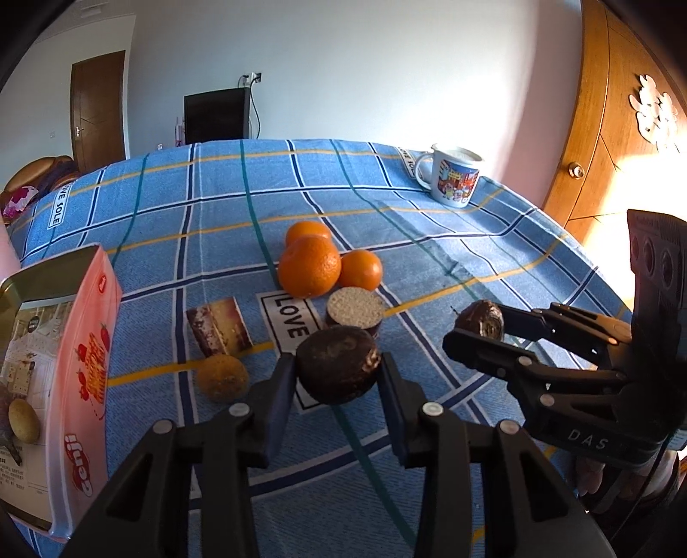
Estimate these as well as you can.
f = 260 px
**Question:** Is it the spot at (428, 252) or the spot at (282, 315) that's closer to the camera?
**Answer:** the spot at (282, 315)

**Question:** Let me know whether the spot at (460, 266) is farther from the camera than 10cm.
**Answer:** yes

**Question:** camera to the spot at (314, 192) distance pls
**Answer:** 34.5cm

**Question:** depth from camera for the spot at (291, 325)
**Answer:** 17.0cm

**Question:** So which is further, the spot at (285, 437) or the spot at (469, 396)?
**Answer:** the spot at (469, 396)

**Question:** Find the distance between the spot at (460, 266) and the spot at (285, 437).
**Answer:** 22.4cm

